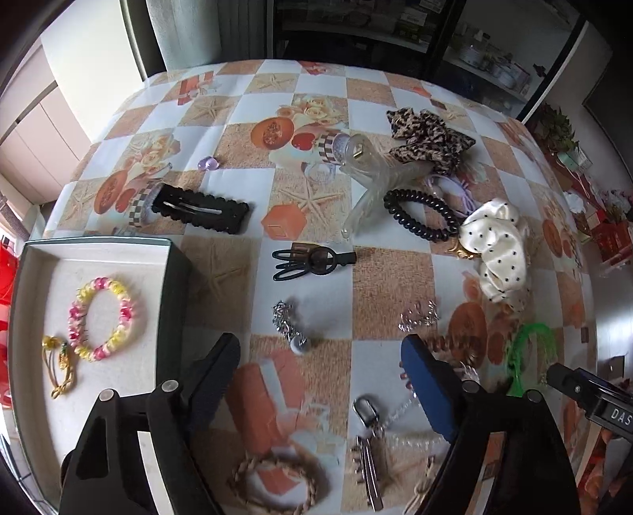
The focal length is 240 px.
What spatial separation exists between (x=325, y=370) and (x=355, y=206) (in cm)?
11.2

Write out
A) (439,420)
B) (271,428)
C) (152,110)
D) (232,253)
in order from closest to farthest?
1. (439,420)
2. (271,428)
3. (232,253)
4. (152,110)

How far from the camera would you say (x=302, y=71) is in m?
0.258

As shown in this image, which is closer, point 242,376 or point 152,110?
point 242,376

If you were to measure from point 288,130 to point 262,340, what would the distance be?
189mm

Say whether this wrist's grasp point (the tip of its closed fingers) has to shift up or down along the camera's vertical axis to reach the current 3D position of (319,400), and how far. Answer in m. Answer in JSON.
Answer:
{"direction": "down", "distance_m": 0.045}

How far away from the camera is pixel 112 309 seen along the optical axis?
13.1 cm

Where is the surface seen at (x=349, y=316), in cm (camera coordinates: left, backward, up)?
(-2.0, -15.4, -3.0)

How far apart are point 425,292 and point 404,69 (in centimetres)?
76.4

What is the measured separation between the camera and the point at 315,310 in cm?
15.4

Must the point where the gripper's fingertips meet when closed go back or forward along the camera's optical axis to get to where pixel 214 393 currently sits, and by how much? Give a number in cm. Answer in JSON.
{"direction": "back", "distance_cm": 5.2}

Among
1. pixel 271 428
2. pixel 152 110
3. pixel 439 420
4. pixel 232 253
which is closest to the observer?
pixel 439 420

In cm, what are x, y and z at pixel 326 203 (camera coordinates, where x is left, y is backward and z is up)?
(-0.5, -18.1, 5.1)

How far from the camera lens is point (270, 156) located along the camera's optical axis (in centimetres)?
19.3

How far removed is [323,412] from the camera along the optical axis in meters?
0.132

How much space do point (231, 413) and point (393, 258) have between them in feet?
0.501

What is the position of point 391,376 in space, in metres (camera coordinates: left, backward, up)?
(-0.047, -0.143, -0.069)

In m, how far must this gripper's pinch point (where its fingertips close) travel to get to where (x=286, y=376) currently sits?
0.036

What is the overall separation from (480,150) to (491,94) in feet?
2.477

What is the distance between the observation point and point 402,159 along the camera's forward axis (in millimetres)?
183

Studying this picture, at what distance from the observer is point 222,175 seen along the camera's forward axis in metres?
0.183

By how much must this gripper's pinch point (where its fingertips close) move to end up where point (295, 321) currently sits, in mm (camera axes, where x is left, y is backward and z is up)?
(15, -20, 3)

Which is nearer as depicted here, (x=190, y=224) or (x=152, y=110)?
(x=190, y=224)

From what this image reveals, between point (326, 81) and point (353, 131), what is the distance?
11.6 centimetres

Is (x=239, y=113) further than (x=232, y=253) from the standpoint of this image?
Yes

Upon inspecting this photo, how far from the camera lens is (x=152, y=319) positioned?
136 millimetres

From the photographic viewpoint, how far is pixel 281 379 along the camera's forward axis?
0.137 m
